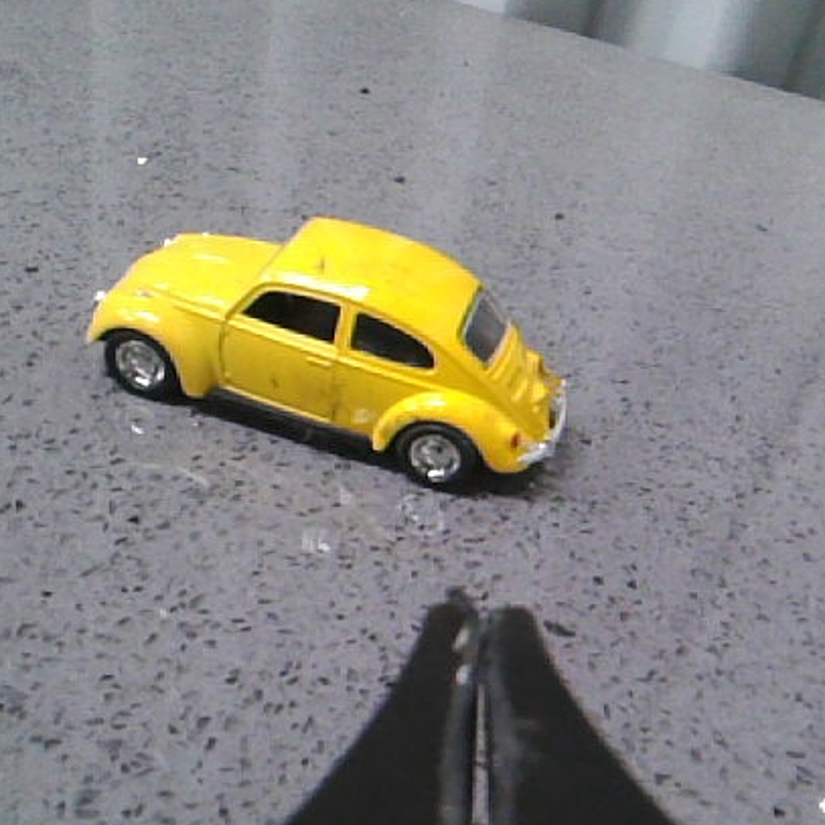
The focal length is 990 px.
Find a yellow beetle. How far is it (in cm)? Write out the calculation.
Pixel: (353, 329)
Opposite edges: (129, 271), (564, 407)
Apparent span = sqrt((564 - 129)^2 + (407 - 271)^2) = 456 px
Real span: about 10.3 cm
Depth = focal length * real span / apparent span = 990 * 10.3 / 456 = 22.4 cm
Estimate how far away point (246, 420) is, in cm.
22.5
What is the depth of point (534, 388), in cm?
22.0
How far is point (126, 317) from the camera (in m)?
0.214
